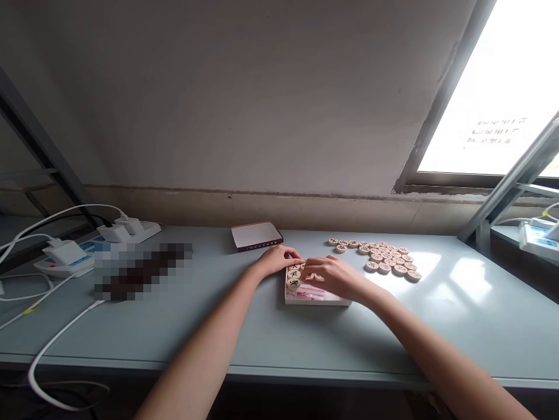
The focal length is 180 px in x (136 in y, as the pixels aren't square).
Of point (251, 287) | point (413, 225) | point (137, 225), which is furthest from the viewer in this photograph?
point (413, 225)

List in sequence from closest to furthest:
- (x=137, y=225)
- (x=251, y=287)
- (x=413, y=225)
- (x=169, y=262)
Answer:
1. (x=251, y=287)
2. (x=169, y=262)
3. (x=137, y=225)
4. (x=413, y=225)

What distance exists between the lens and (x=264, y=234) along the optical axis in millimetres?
500

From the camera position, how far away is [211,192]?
0.608m

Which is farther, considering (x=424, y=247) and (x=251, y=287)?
(x=424, y=247)

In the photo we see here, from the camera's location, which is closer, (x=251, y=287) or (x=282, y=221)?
(x=251, y=287)

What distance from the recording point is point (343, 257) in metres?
0.444

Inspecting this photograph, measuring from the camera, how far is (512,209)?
20.69 inches

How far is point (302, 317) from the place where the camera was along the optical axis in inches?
11.90

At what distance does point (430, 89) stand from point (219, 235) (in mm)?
693

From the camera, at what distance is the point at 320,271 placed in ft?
0.994

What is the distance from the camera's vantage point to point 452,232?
0.558 meters

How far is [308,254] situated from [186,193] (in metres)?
0.468

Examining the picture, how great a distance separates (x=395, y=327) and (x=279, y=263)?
21.3cm

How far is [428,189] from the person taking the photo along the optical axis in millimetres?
529

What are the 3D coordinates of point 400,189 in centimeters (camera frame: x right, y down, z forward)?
(36.9, -8.4, 53.2)

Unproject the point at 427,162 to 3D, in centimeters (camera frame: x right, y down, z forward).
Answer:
(420.1, -178.1, 487.8)

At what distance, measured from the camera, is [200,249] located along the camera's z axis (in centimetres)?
47.6

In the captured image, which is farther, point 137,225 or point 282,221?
point 282,221

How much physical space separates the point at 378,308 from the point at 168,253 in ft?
1.490

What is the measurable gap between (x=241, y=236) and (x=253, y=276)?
201mm

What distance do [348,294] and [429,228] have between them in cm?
49.4

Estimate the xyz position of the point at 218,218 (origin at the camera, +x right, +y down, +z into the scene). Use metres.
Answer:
(-0.218, 0.038, 0.669)
